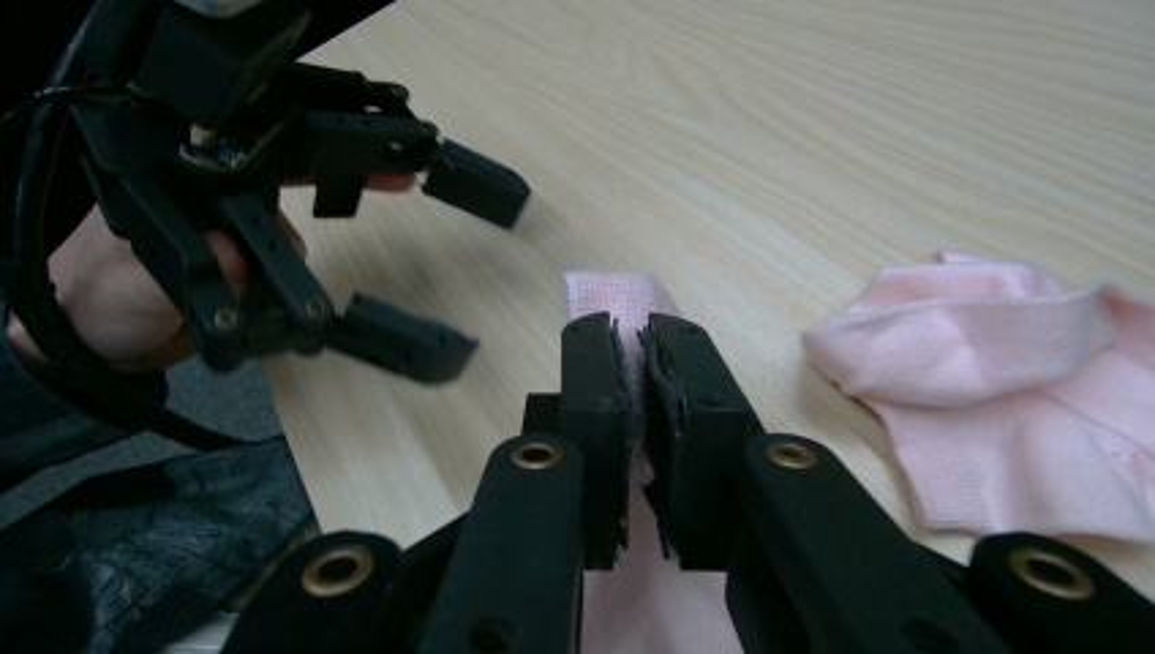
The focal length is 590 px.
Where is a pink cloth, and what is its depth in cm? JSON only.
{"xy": [995, 361], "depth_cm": 16.2}
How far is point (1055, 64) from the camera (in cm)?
25.3
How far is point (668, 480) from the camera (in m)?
0.077
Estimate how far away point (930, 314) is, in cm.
17.0
